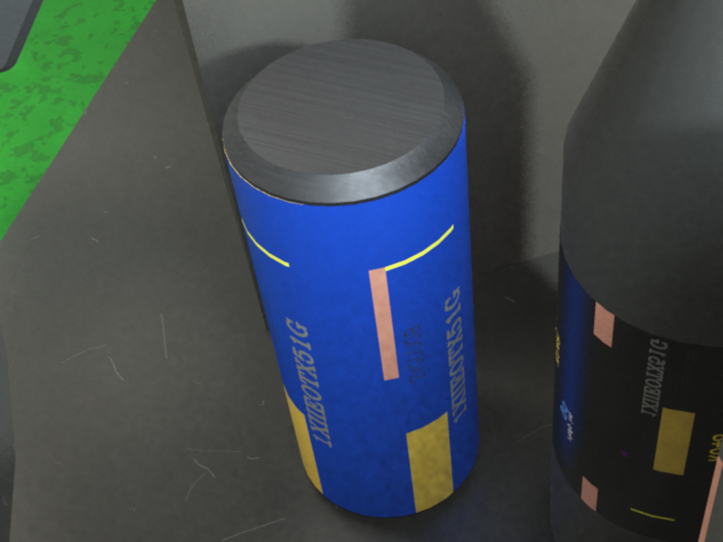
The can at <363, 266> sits 25 centimeters from the camera.
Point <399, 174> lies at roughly 24 centimeters from the camera.
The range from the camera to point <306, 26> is 30 centimeters.
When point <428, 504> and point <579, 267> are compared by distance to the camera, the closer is point <579, 267>.
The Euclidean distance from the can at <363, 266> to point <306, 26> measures 8 centimeters.
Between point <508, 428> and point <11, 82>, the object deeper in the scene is point <11, 82>.
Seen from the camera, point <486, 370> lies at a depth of 37 centimeters.
